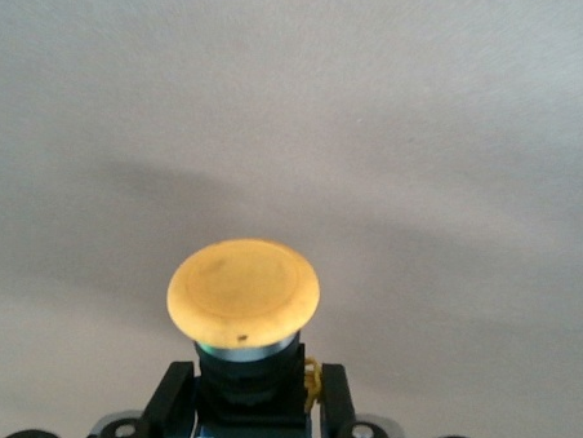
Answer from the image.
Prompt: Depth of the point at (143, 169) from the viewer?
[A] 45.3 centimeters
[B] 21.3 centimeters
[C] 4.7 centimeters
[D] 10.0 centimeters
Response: B

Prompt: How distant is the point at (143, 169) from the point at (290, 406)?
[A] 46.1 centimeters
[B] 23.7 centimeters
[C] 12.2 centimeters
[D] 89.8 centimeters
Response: C

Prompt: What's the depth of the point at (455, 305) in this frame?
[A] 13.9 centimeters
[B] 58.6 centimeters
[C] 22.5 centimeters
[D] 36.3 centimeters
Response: C

